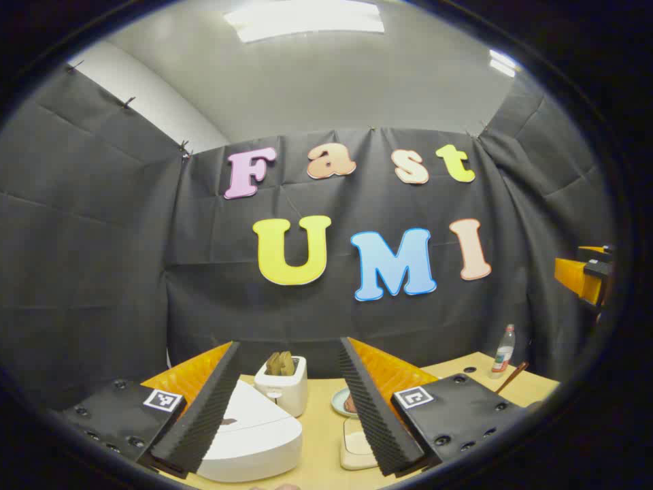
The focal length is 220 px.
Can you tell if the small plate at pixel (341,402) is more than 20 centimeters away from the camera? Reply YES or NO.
YES
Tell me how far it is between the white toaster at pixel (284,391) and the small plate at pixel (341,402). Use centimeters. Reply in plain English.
The distance of the white toaster at pixel (284,391) from the small plate at pixel (341,402) is about 21.8 centimeters.
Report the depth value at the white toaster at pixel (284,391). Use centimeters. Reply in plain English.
The white toaster at pixel (284,391) lies at roughly 47.0 centimeters from the camera.
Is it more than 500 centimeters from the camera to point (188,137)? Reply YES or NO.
NO
